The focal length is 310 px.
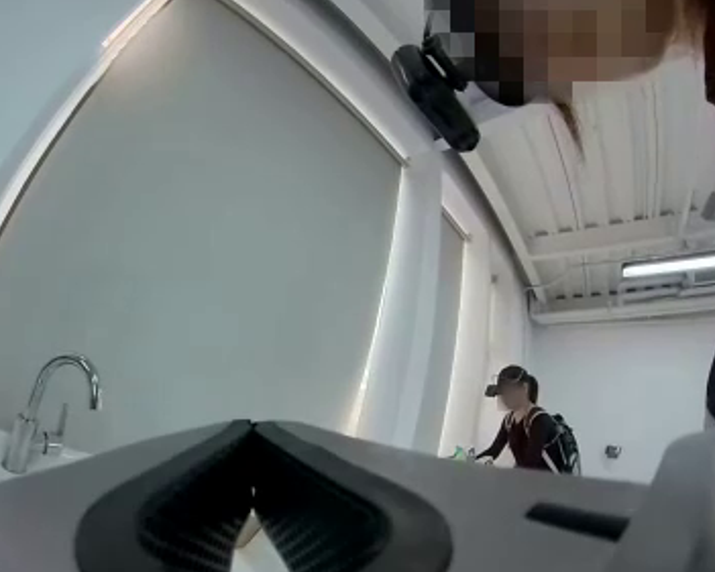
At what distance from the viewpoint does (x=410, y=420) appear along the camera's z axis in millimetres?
1534

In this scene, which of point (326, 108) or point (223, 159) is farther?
point (326, 108)

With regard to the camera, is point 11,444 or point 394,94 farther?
point 394,94

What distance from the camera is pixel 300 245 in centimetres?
122.5

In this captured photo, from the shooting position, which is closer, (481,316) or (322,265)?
(322,265)

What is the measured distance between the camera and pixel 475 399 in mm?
2371

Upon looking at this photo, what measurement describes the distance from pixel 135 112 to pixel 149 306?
2.044 ft

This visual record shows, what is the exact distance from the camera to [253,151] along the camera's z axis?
1063 millimetres

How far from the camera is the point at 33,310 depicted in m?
0.462

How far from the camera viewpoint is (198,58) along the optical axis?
0.881 meters

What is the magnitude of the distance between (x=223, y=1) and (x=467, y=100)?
1625 mm

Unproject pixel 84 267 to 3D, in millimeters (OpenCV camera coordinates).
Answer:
(-686, -44, 574)

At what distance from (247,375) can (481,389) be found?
2052 mm

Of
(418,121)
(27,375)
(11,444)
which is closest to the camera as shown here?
(11,444)

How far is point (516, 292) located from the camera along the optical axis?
3582 mm

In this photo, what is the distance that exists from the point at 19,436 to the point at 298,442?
623 mm

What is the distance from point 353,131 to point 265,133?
669mm

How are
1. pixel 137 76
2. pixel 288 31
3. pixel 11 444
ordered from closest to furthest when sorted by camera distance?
1. pixel 11 444
2. pixel 137 76
3. pixel 288 31

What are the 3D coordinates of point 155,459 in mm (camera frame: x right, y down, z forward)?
(-48, 46, 60)

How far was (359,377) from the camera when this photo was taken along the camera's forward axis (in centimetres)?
149.9

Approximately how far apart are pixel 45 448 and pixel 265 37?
5.741 ft

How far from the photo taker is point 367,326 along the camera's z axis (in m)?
1.569

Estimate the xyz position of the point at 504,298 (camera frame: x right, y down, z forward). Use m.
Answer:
(1.554, 0.131, 3.326)
